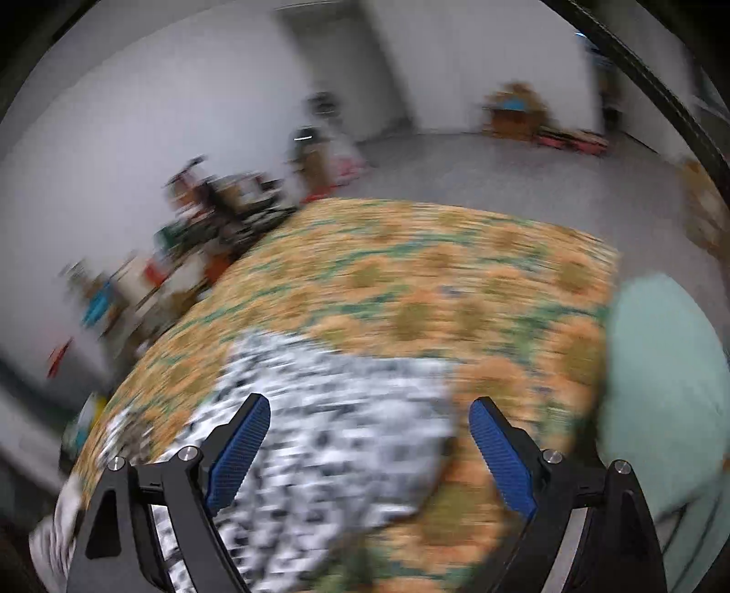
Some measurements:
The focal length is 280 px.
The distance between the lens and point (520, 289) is 231 mm.
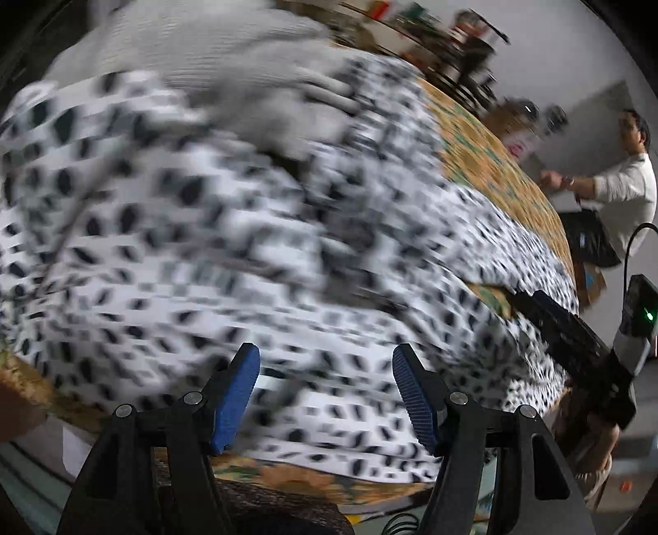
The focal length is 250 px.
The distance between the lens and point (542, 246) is 415 mm.
